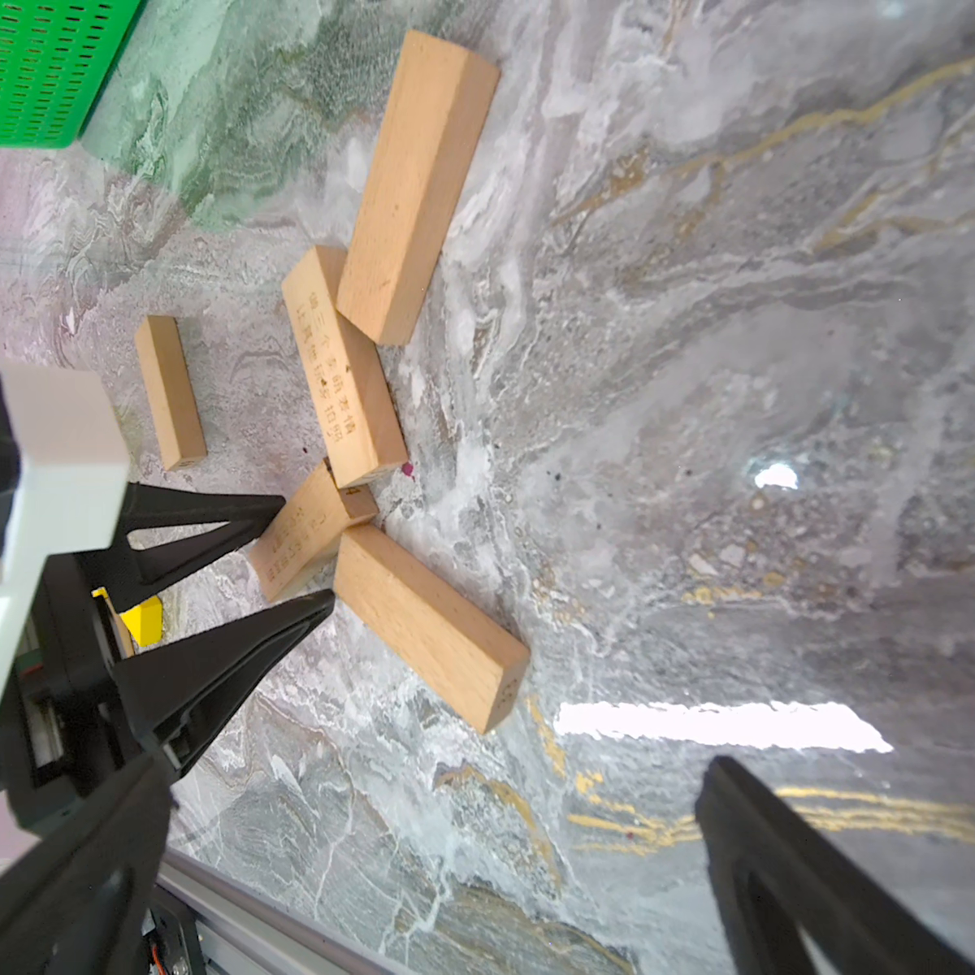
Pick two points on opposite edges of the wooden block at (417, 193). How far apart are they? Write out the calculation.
Real size: about 2.7 cm
Edge pixels: (368, 177), (456, 206)
Apparent size = sqrt((456 - 368)^2 + (206 - 177)^2) = 93 px
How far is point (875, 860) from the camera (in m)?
0.110
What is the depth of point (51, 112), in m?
0.317
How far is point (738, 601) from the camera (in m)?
0.122
